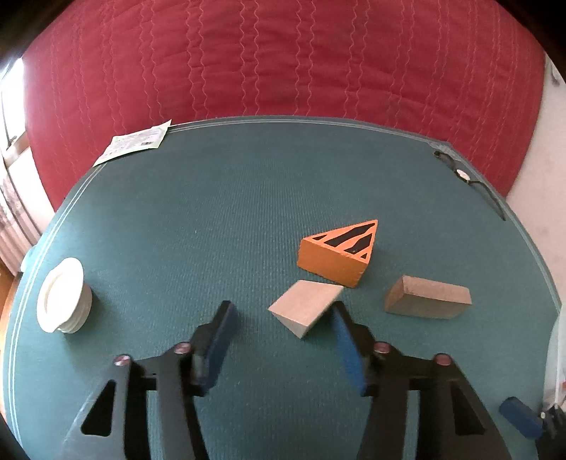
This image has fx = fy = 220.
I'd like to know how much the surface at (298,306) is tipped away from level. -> 30°
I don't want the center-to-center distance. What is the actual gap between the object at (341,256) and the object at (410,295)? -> 20 mm
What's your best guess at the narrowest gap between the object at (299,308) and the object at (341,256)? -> 11 mm
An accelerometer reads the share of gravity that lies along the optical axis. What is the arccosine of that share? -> 43°
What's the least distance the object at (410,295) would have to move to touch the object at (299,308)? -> 32 mm
